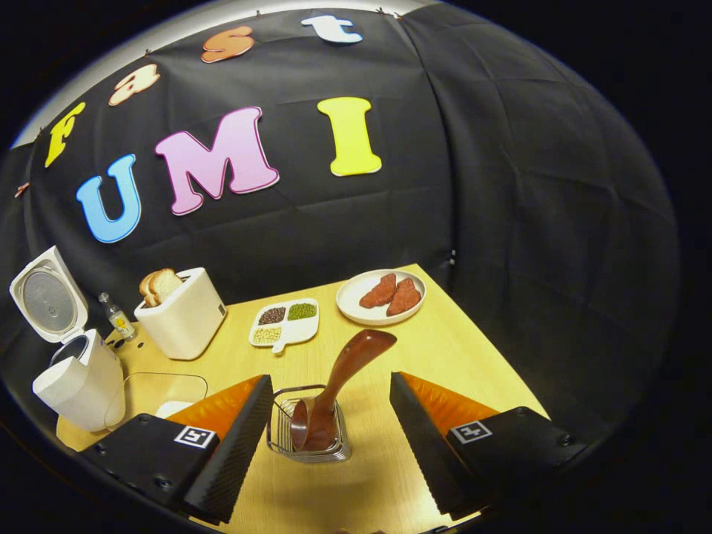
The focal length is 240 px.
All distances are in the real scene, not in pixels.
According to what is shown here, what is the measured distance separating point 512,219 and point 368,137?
1.717ft

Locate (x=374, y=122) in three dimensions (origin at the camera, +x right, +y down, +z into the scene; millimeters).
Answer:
(72, -516, 616)

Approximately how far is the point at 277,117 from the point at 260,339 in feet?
2.218

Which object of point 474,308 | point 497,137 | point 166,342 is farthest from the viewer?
point 474,308

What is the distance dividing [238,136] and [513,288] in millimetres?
997

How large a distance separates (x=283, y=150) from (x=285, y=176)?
0.289ft

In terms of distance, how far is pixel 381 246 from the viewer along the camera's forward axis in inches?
30.76

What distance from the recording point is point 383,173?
690mm

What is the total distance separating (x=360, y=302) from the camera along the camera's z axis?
51.3cm

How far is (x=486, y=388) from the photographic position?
10.13 inches

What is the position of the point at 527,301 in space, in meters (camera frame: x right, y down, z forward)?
(0.563, 0.119, 0.614)

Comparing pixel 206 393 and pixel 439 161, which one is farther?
pixel 439 161

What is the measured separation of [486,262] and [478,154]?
1.353ft

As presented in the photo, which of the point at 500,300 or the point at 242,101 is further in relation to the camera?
the point at 500,300

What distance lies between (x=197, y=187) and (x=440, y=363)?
76.4 centimetres

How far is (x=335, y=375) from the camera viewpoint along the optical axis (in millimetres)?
179

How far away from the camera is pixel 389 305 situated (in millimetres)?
473

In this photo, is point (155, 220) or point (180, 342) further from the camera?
point (155, 220)

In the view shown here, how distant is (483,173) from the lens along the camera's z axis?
63.8 centimetres

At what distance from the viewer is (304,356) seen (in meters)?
0.391

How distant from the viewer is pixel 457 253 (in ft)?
2.765

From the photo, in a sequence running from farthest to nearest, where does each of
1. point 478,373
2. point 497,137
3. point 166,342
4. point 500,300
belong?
point 500,300 → point 497,137 → point 166,342 → point 478,373

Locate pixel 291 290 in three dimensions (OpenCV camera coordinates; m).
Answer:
(-0.208, 0.086, 0.748)
